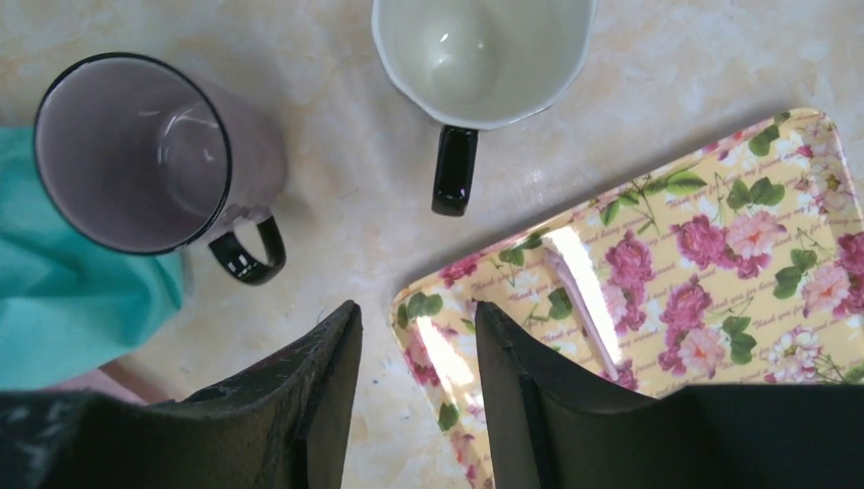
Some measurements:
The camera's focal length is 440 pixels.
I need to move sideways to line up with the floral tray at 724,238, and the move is 19 centimeters right.
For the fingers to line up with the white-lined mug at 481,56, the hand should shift 3 centimeters right.
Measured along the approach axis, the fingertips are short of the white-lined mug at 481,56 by 18 centimeters.
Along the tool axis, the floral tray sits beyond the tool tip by 11 centimeters.
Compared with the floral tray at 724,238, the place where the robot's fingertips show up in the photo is lower.
